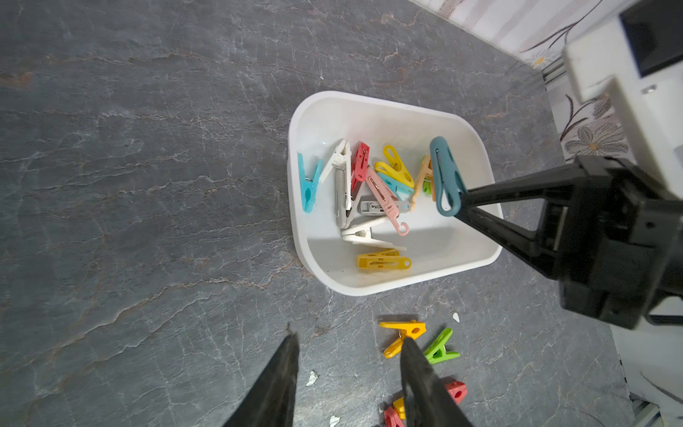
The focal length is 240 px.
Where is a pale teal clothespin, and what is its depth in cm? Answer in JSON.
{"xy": [446, 174], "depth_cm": 17.7}
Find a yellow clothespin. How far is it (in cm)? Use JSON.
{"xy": [413, 328], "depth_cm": 25.4}
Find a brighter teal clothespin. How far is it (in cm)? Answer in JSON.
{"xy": [309, 184], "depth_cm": 23.5}
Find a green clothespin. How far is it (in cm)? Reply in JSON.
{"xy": [437, 354], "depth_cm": 26.9}
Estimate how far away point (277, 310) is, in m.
0.211
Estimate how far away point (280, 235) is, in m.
0.226
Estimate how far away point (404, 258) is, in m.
0.246
